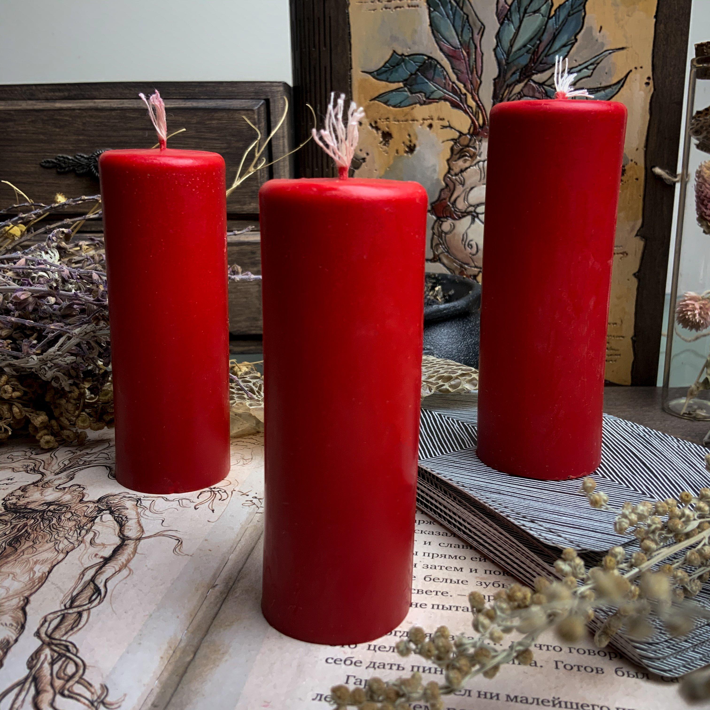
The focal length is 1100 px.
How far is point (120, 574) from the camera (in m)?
0.327
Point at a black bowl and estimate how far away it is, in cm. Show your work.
Location: (453, 319)
Opposite edges: (449, 273), (456, 361)
Apparent span = √((456 - 449)² + (361 - 273)²) = 88 px
Physical span ≈ 4.0 cm
Distance = focal length · physical span / apparent span = 1100 · 4.0 / 88 = 50.0 cm
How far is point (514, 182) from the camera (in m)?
0.343
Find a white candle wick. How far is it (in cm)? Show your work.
Location: (340, 133)
Opposite edges: (338, 175), (341, 94)
Apparent span = √((341 - 338)² + (175 - 94)²) = 81 px
Physical span ≈ 2.2 cm
Distance = focal length · physical span / apparent span = 1100 · 2.2 / 81 = 29.9 cm
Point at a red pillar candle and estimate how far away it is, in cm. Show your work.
Location: (341, 403)
Opposite edges: (337, 640), (344, 172)
Apparent span = √((344 - 337)² + (640 - 172)²) = 468 px
Physical span ≈ 12.4 cm
Distance = focal length · physical span / apparent span = 1100 · 12.4 / 468 = 29.1 cm
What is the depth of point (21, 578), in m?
0.323
